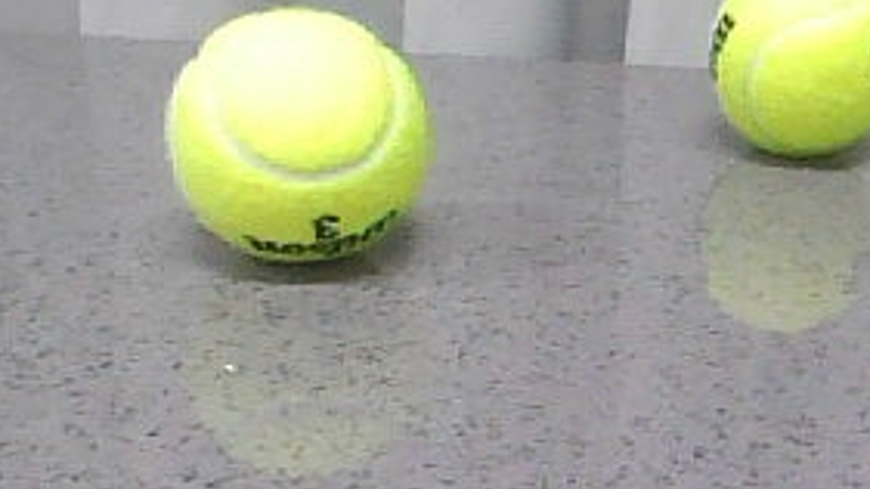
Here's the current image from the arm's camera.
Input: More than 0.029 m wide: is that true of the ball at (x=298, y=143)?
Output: yes
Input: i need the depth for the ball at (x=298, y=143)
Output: 0.375 m
